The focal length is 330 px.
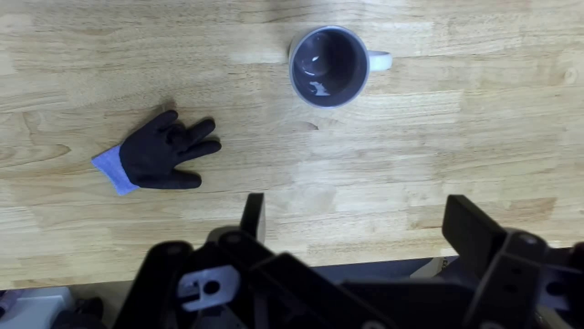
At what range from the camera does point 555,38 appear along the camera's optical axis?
47.4 centimetres

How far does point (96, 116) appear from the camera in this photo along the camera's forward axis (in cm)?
48.0

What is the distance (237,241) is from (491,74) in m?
0.515

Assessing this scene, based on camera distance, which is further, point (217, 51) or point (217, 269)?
point (217, 51)

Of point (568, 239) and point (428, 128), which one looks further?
point (568, 239)

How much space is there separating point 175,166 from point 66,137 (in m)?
0.158

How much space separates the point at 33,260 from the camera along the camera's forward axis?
58.5 centimetres

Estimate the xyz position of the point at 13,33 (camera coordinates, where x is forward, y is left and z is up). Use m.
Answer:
(0.426, 0.356, 0.169)

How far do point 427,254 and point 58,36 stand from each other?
685 millimetres

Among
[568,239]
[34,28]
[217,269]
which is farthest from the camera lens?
[568,239]

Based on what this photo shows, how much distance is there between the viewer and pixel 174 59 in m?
0.453

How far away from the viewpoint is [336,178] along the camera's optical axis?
55.2 centimetres

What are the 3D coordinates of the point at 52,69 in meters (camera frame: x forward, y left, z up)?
(0.448, 0.322, 0.129)

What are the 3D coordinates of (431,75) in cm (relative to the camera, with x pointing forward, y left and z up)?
(48.7, -20.1, 13.2)

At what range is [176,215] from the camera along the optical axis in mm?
563

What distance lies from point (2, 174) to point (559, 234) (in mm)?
969

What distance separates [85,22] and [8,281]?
49.4 centimetres

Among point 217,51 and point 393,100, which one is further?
point 393,100

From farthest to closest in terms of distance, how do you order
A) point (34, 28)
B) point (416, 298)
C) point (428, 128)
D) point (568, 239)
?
point (568, 239), point (428, 128), point (34, 28), point (416, 298)

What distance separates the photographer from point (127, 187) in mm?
525

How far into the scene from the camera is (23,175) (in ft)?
1.680

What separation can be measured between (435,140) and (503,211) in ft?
0.694

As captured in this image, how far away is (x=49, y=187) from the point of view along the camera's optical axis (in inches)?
20.64
